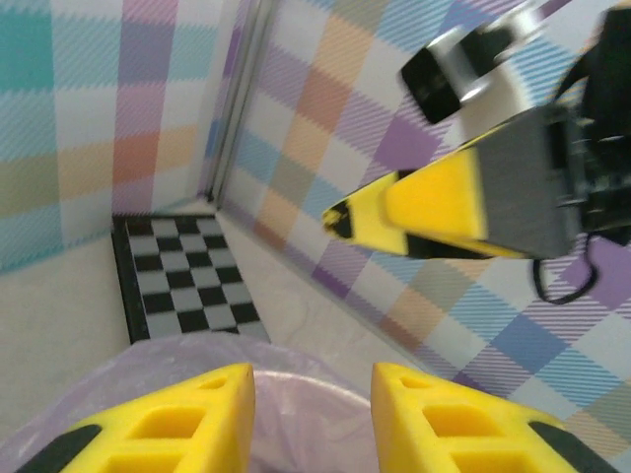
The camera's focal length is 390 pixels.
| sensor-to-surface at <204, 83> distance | 687 millimeters. |
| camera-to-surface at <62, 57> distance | 466 millimeters. |
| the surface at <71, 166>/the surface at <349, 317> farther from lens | The surface at <349, 317>. |
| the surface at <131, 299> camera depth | 543 millimeters. |
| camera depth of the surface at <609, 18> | 207 millimeters. |
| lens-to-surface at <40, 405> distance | 440 millimeters. |
